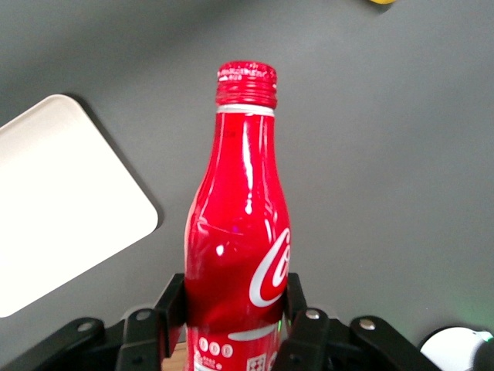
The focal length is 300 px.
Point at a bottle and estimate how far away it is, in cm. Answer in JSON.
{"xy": [237, 229], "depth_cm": 11.8}
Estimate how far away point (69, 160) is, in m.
0.490
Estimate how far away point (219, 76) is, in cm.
12.7
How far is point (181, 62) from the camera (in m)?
0.465
